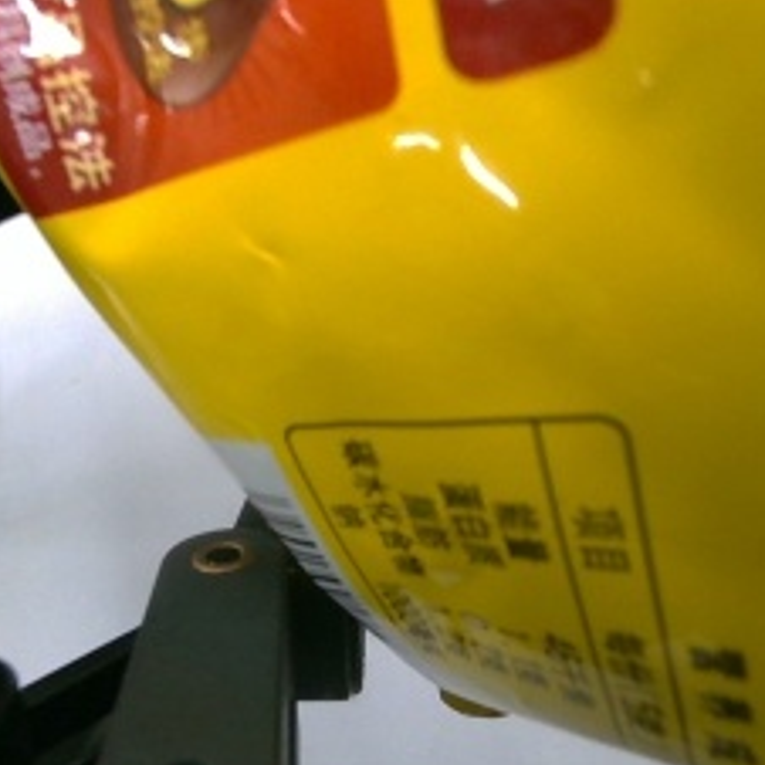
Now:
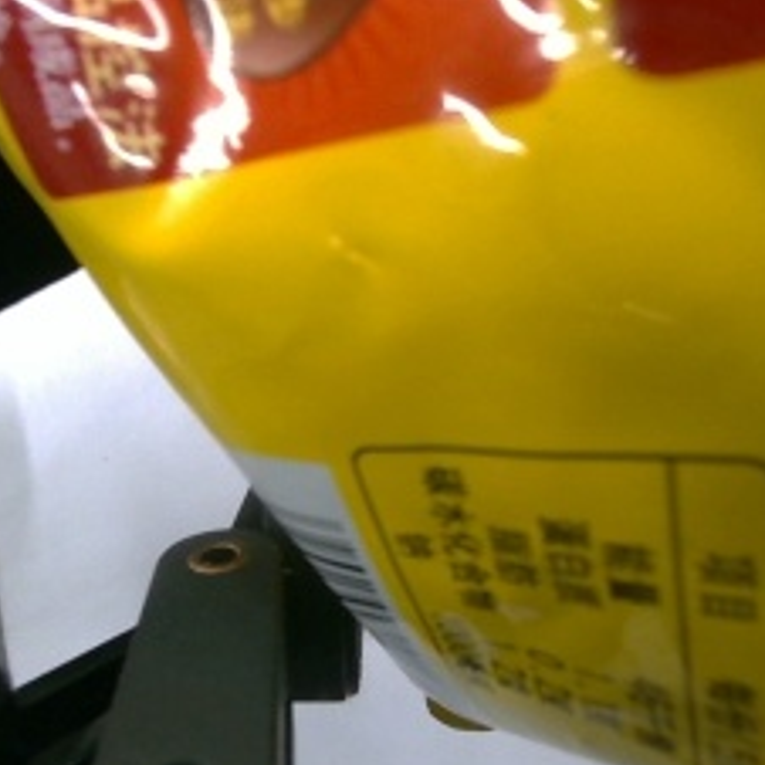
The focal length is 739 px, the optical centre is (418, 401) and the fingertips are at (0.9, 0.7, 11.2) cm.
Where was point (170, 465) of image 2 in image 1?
[142, 393]
